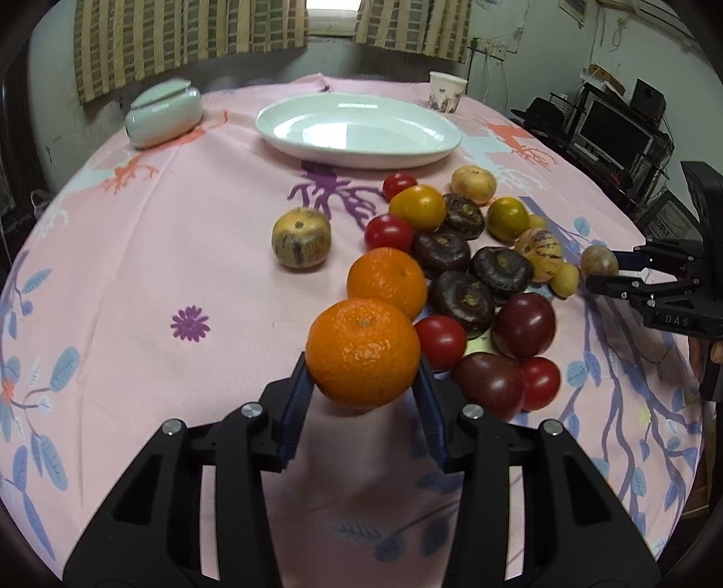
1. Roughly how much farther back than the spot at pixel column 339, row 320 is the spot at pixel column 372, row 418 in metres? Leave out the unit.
0.021
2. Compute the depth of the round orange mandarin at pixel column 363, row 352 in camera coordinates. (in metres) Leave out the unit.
0.093
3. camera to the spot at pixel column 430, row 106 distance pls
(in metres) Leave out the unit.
0.440
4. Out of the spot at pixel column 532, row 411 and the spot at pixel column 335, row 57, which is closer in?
spot at pixel column 532, row 411
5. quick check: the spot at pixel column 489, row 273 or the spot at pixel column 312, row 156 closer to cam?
spot at pixel column 489, row 273
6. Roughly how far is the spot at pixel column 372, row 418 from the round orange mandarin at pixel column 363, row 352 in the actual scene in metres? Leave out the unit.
0.050
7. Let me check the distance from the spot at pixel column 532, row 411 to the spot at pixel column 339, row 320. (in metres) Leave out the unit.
0.124
